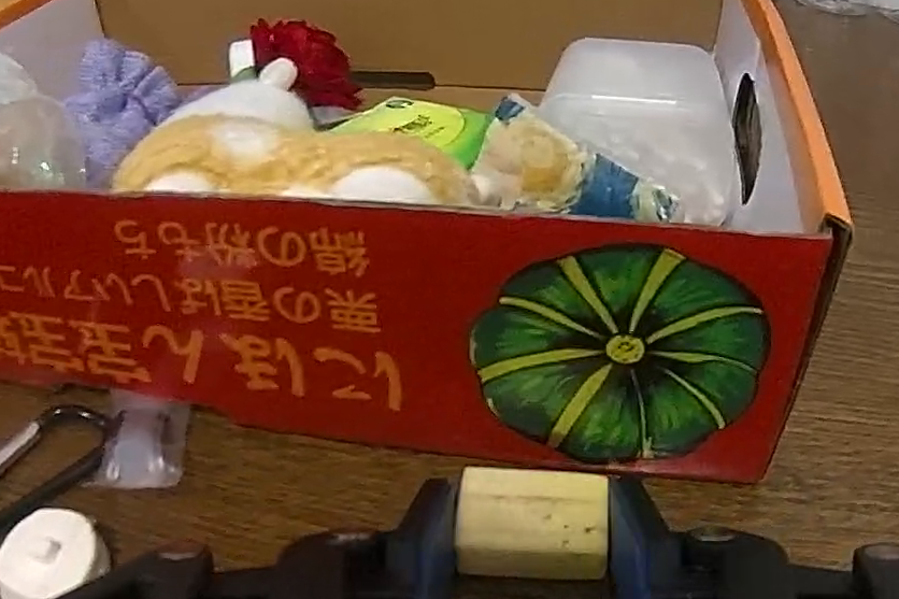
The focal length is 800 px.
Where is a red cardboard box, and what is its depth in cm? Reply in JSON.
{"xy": [273, 318], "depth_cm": 16.6}
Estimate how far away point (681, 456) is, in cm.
17.7
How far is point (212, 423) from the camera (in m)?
0.196
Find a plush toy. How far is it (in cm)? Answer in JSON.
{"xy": [282, 170], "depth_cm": 19.1}
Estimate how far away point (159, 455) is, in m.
0.174
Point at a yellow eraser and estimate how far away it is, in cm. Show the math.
Pixel: (530, 523)
Endpoints: (529, 578), (535, 471)
Size in pixels = sqrt((535 - 529)^2 + (578 - 471)^2) = 107 px
True size ≈ 1.8 cm
Depth = focal length * true size / size in pixels = 800 * 1.8 / 107 = 13.5 cm
